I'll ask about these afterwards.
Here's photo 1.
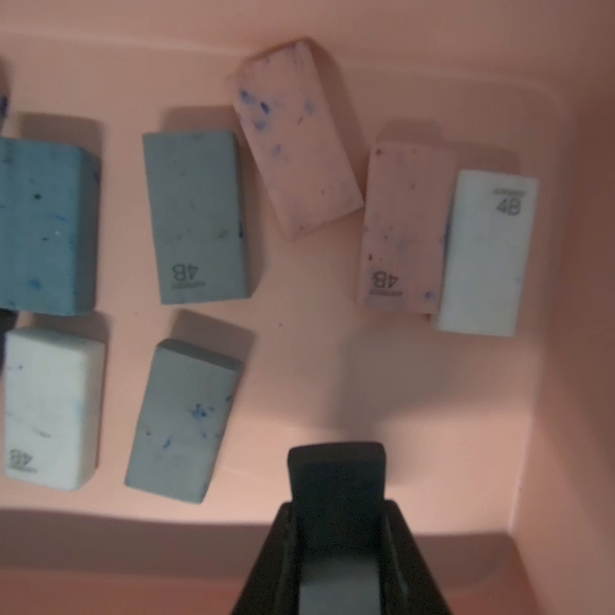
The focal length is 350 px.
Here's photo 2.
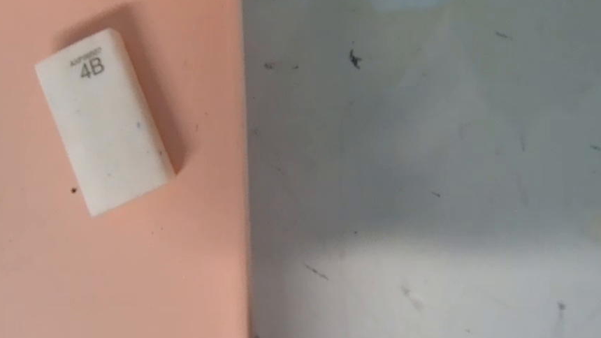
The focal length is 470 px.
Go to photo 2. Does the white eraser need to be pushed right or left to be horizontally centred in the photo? Right.
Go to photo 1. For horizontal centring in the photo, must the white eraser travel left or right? Right.
